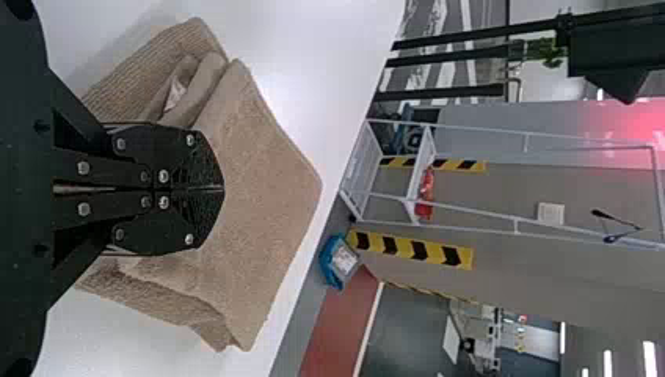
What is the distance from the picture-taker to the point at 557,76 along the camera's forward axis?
26.912ft

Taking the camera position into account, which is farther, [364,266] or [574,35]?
[364,266]

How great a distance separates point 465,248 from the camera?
1.909m

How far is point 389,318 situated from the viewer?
3.228m

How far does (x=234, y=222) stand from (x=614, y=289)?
196.7 centimetres

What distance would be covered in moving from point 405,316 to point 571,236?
2283 millimetres

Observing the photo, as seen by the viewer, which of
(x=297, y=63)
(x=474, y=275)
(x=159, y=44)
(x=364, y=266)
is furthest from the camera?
(x=364, y=266)

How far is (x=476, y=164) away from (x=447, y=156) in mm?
192

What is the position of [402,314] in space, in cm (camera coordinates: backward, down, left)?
(-354.4, 133.2, -67.5)

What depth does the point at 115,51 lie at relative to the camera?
0.720 feet

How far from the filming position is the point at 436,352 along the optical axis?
5234 millimetres

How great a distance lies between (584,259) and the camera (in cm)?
165.8

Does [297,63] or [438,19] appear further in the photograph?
[438,19]

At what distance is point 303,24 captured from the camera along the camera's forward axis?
391 millimetres

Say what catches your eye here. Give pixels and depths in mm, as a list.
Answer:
- pale square [551, 212]: 1834 mm

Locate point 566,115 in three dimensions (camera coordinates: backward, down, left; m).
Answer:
(-2.153, -0.456, -1.462)

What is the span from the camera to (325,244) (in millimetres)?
2058

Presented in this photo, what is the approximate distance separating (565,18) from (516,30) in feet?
0.654
